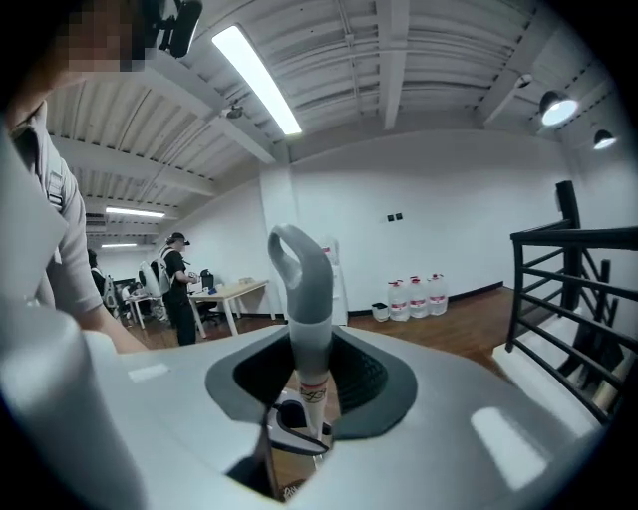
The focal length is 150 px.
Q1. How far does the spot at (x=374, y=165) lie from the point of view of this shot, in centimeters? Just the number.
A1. 199.1

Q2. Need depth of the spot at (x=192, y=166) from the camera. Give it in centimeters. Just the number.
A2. 214.4

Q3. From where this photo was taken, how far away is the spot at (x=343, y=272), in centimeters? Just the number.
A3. 224.6

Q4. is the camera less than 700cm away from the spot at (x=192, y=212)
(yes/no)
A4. Yes.

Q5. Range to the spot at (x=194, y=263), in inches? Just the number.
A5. 124.5

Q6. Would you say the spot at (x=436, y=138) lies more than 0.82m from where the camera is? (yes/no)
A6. Yes.

